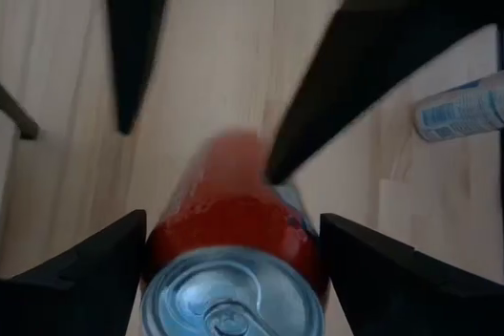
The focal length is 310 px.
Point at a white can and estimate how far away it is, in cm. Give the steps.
Location: (471, 110)
Edges: (462, 86), (477, 133)
Span in the image = √((477 - 462)² + (133 - 86)²) = 49 px
Real span ≈ 4.9 cm
Distance = focal length · real span / span in the image = 310 · 4.9 / 49 = 31.0 cm
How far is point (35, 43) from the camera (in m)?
0.23
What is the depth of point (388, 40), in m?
0.07
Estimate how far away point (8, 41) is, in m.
0.23
